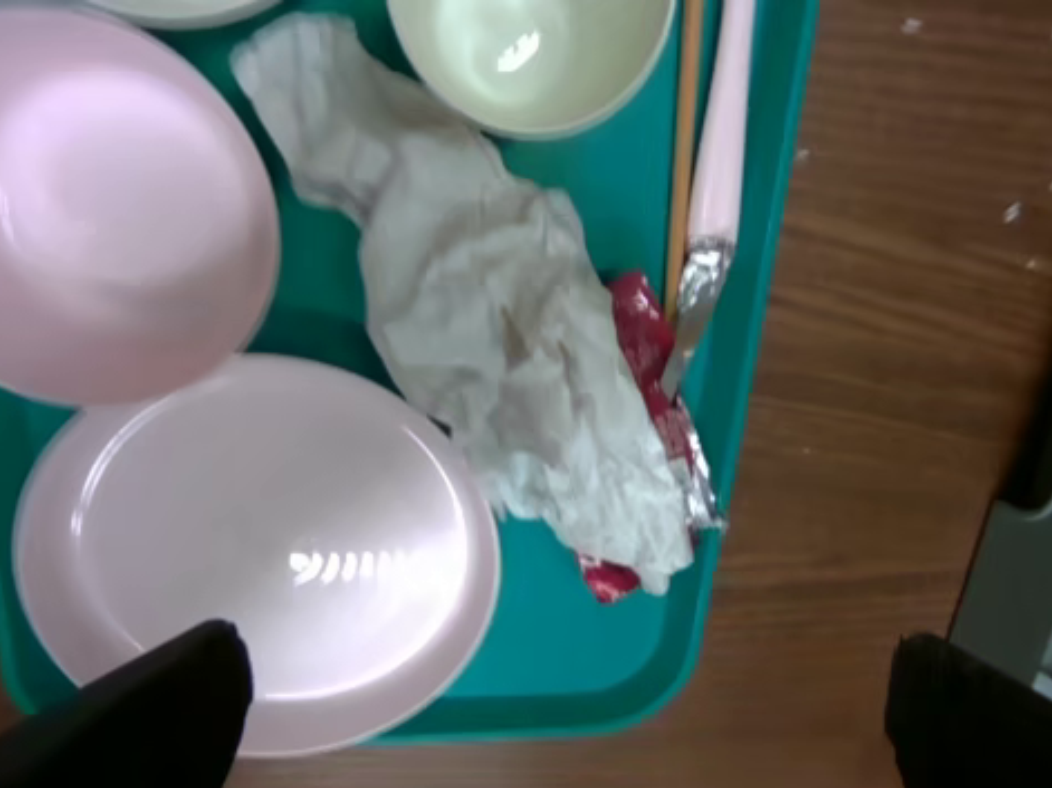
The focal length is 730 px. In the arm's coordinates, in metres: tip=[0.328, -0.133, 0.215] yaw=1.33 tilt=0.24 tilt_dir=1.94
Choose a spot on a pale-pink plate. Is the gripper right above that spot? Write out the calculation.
Pale-pink plate: at (264, 503)
Where the gripper would land: (475, 353)
Error right in the picture ≈ -0.087 m
Error up in the picture ≈ -0.074 m
Picture right, in the arm's axes = (cos(yaw), sin(yaw)) = (cos(1.33), sin(1.33)) = (0.238, 0.971)
Picture up, in the arm's axes = (-sin(yaw), cos(yaw)) = (-0.971, 0.238)
Move = error right × picture right + error up × picture up = -0.087 × (0.238, 0.971) + (-0.074) × (-0.971, 0.238) = (0.051, -0.102) m
Goal = tip + move = (0.328, -0.133) + (0.051, -0.102) = (0.379, -0.235) m
Distance to move = √(0.051² + (-0.102)²) = 0.114 m
Lined up (within 0.02 m)? 0.114 ≥ 0.02, so no
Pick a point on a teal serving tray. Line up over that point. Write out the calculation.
Teal serving tray: at (581, 666)
Where the gripper would land: (475, 353)
Error right in the picture ≈ 0.051 m
Error up in the picture ≈ -0.177 m
Picture right, in the arm's axes = (cos(yaw), sin(yaw)) = (cos(1.33), sin(1.33)) = (0.238, 0.971)
Picture up, in the arm's axes = (-sin(yaw), cos(yaw)) = (-0.971, 0.238)
Move = error right × picture right + error up × picture up = 0.051 × (0.238, 0.971) + (-0.177) × (-0.971, 0.238) = (0.184, 0.007) m
Goal = tip + move = (0.328, -0.133) + (0.184, 0.007) = (0.512, -0.126) m
Distance to move = √(0.184² + 0.007²) = 0.184 m
Already lined up (within 0.02 m)? 0.184 ≥ 0.02, so no
